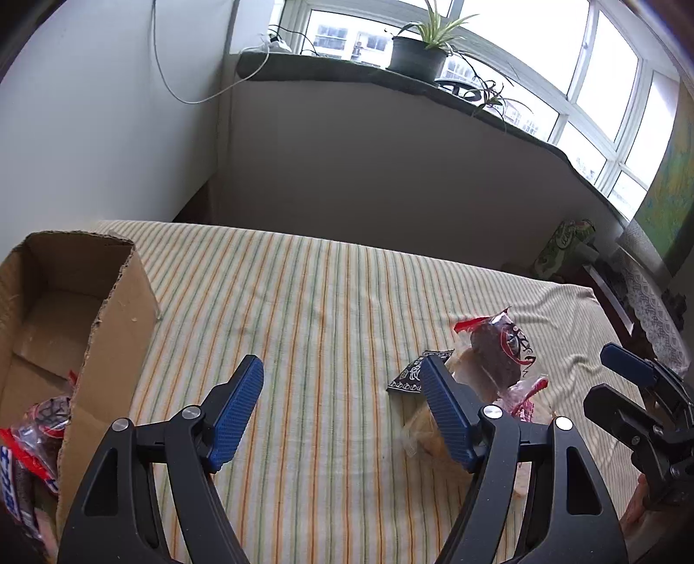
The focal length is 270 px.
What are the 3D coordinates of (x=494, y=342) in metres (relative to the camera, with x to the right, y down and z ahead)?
(0.095, 0.033, 0.144)

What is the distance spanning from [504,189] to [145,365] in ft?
2.70

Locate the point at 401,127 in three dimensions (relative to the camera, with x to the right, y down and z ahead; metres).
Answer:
(0.134, -0.368, 0.517)

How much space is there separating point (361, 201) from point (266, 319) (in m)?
0.54

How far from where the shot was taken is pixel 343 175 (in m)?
0.61

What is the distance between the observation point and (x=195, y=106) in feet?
1.23

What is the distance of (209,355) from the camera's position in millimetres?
156

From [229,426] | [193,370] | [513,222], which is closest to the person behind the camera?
[229,426]

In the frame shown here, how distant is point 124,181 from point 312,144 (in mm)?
419

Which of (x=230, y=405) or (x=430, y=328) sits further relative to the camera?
(x=430, y=328)

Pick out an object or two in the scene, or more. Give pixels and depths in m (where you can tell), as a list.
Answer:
- cardboard box (109, 330)
- green bag (564, 247): 0.674 m
- small black packet (412, 378): 0.173 m

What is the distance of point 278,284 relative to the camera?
0.686ft

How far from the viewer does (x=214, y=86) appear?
0.41 m

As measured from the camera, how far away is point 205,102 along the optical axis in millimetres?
403

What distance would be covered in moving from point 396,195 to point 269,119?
36.6cm

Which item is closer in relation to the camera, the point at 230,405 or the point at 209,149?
the point at 230,405

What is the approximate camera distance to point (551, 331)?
249mm

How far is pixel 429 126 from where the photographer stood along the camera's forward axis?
1.677 feet
